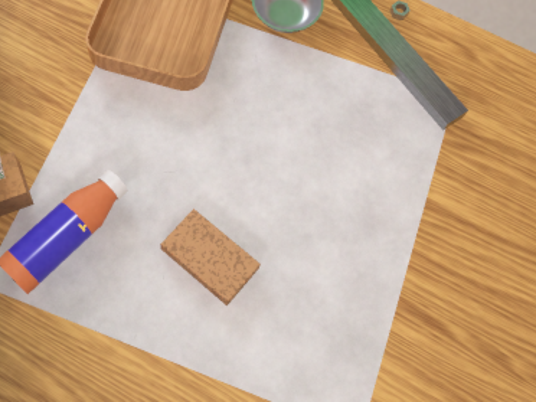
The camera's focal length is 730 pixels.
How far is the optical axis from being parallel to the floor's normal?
21°.
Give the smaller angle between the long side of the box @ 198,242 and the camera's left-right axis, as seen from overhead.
39°.
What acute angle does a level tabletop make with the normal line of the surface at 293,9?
89°.
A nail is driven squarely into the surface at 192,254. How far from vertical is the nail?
0°.
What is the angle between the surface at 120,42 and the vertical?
90°.
